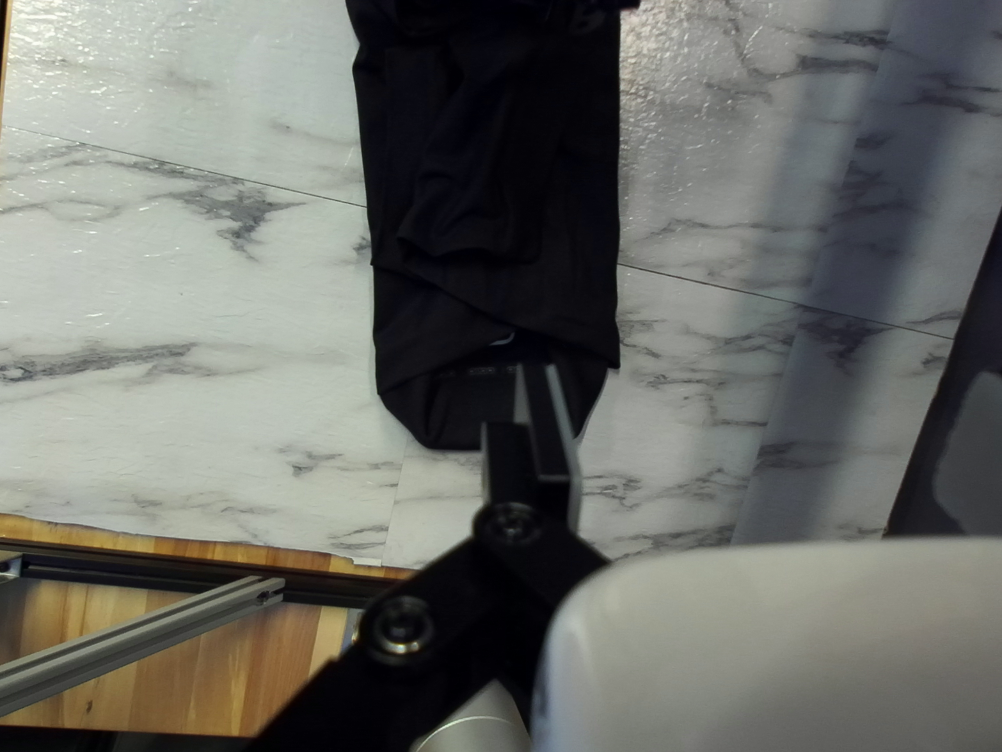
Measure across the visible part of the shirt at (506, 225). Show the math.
True span ≈ 18.8 cm
Endpoints: (369, 225), (618, 225)
Apparent span = 618 - 369 = 249 px
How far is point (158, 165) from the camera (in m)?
0.497
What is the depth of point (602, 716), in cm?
6.5
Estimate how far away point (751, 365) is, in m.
0.618
